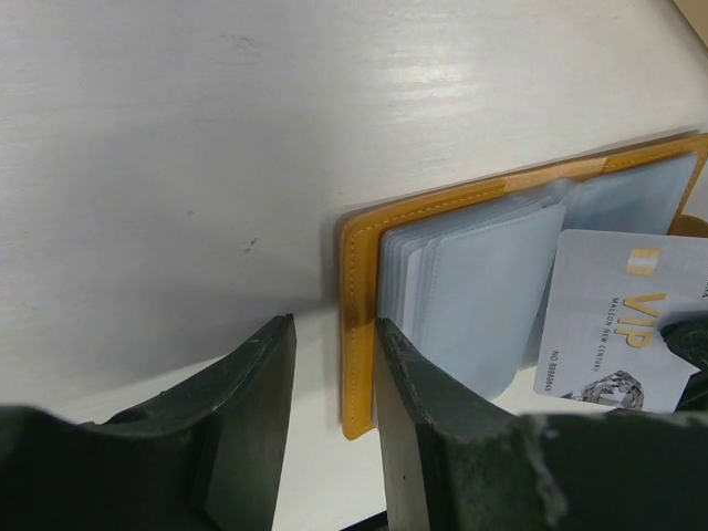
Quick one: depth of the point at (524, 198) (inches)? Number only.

6

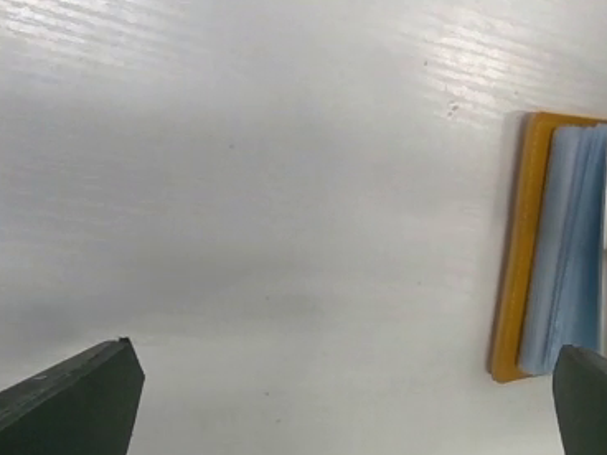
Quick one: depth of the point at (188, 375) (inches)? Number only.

9

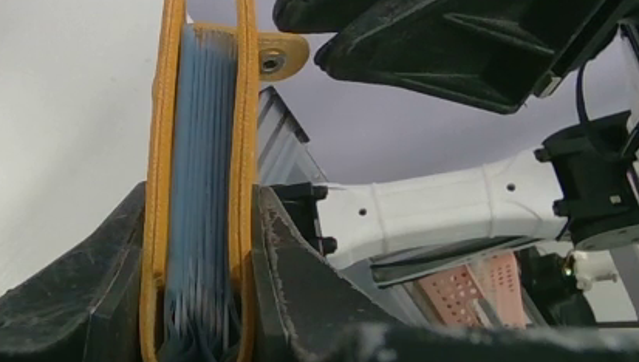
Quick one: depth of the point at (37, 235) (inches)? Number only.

20

